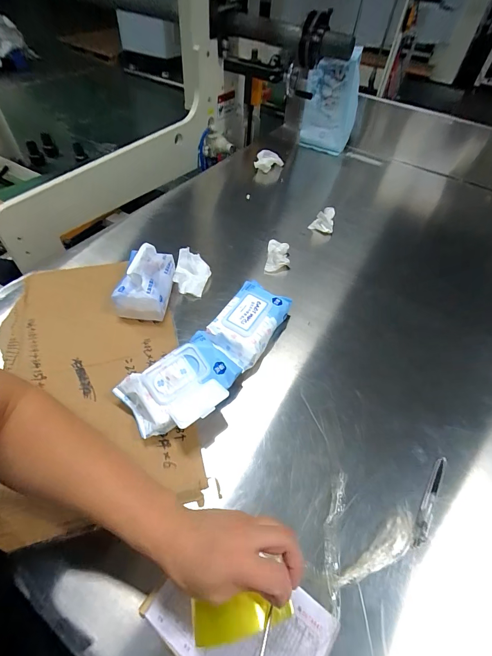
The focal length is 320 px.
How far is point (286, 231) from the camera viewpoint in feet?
2.857

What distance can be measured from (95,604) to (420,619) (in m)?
0.397

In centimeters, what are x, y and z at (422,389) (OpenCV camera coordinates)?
(33.5, 11.7, 60.0)

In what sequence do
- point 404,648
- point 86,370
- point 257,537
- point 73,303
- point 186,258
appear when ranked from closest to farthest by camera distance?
point 257,537 → point 404,648 → point 86,370 → point 73,303 → point 186,258

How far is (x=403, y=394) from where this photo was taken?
0.586 meters

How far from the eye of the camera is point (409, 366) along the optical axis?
0.618m

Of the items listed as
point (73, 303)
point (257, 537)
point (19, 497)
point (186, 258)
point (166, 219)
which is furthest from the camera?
point (166, 219)

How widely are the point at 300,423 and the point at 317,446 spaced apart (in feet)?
0.146

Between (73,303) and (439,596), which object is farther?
(73,303)

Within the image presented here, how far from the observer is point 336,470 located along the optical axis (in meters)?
0.495

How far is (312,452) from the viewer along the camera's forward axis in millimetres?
511

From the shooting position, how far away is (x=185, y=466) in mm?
473

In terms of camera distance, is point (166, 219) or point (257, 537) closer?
point (257, 537)

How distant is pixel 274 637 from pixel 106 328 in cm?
53.5

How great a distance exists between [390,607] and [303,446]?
21.4cm

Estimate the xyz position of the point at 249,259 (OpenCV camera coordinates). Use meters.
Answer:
(0.009, -0.175, 0.805)

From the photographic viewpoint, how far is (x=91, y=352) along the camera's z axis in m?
0.583

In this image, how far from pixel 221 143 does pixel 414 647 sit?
1.298 m

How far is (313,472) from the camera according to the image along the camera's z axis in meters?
0.491

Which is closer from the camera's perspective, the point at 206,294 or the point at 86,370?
the point at 86,370

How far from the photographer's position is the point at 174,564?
0.292 meters

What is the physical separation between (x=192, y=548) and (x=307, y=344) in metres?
0.430

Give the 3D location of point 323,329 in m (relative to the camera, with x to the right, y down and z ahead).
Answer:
(0.164, 0.003, 0.667)
